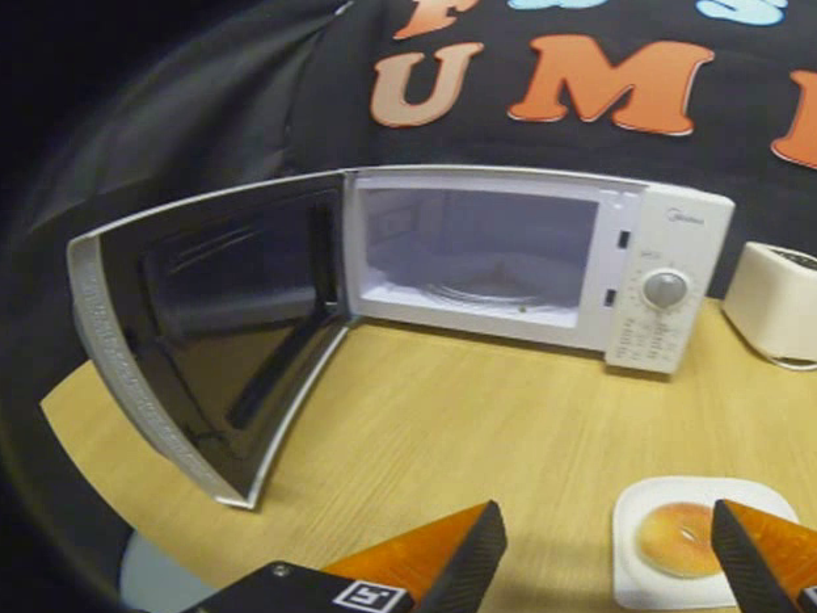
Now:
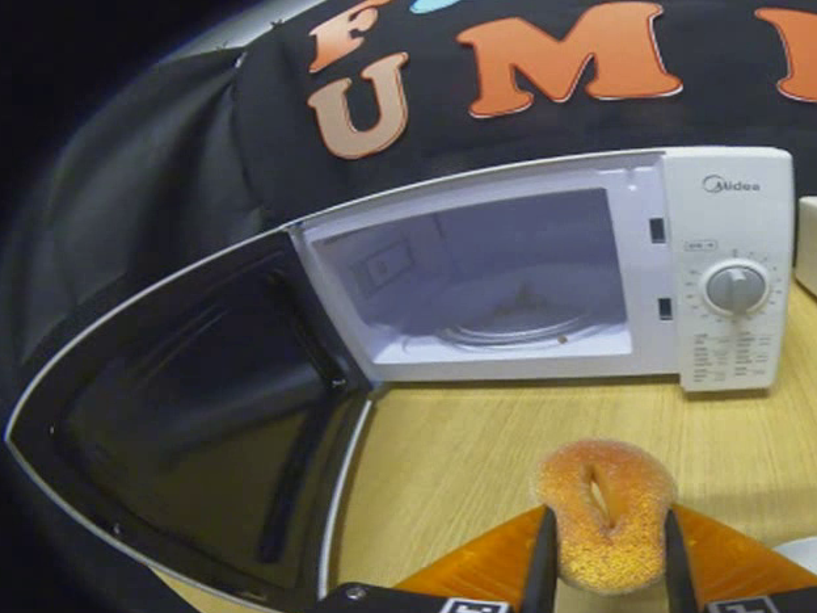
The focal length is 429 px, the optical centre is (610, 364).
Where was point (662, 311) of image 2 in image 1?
[607, 299]
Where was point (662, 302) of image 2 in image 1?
[610, 292]
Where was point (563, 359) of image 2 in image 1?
[519, 322]
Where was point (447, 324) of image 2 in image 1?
[430, 280]
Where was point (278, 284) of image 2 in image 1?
[322, 215]
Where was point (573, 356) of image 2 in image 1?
[528, 322]
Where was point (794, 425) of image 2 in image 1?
[683, 408]
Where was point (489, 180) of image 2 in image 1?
[515, 175]
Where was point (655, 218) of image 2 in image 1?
[625, 230]
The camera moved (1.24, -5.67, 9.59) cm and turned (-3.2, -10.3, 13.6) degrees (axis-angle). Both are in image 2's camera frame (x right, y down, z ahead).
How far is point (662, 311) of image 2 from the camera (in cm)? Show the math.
Same point in image 1: (607, 299)
Lens distortion: too large to triangulate
Depth ≈ 32.9 cm
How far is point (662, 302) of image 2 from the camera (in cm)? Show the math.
Same point in image 1: (610, 292)
Lens distortion: too large to triangulate
Depth ≈ 32.3 cm
